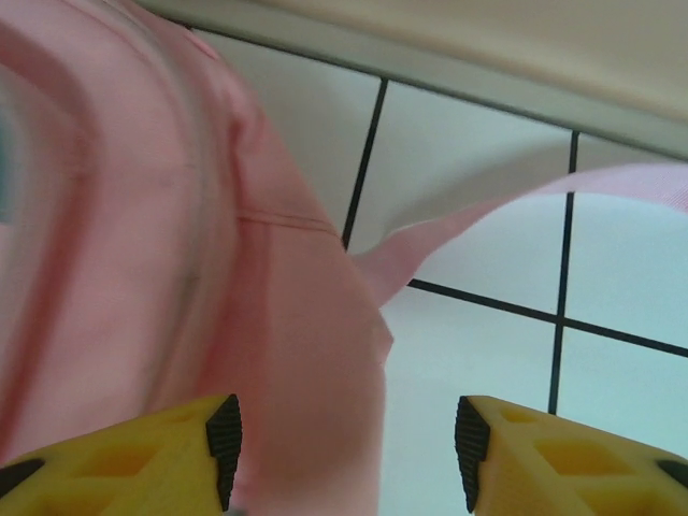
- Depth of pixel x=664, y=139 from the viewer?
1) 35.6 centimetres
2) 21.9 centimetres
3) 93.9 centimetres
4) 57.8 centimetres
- 2)
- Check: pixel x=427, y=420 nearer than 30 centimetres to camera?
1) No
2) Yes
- 2)
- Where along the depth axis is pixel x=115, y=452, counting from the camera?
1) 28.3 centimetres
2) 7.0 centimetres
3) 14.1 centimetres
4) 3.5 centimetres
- 2)
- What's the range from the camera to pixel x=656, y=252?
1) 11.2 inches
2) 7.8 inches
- 2)
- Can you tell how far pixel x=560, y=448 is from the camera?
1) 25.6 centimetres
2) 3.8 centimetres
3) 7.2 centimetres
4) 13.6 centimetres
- 3)
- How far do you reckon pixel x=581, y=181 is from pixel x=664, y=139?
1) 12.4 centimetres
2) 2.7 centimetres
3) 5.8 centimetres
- 3)
